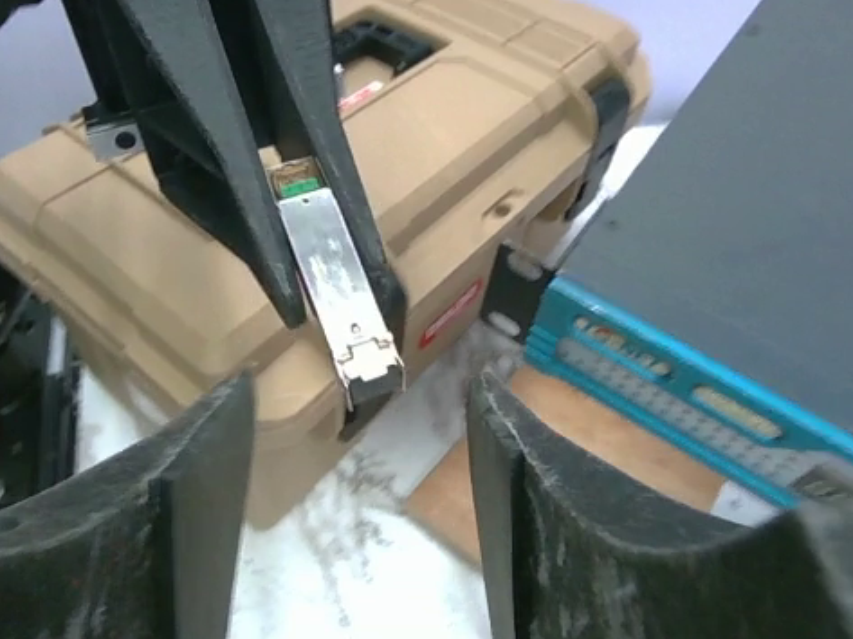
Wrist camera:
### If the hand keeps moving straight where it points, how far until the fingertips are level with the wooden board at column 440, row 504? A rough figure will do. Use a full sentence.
The remaining forward travel before the fingers are even with the wooden board at column 440, row 504 is 13cm.

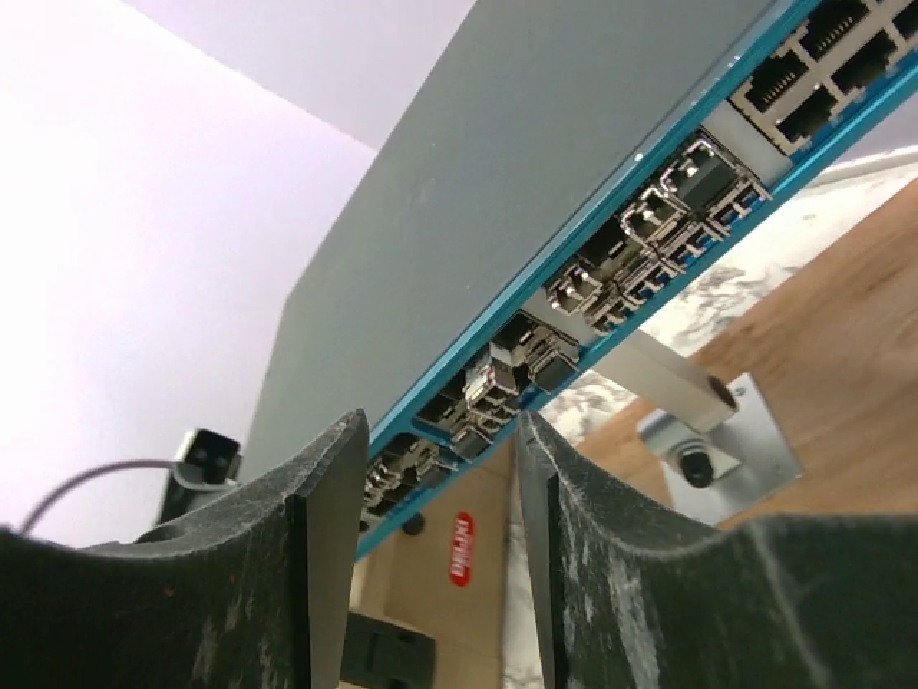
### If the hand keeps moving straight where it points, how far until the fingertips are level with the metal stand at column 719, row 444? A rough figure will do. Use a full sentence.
The remaining forward travel before the fingers are even with the metal stand at column 719, row 444 is 12cm.

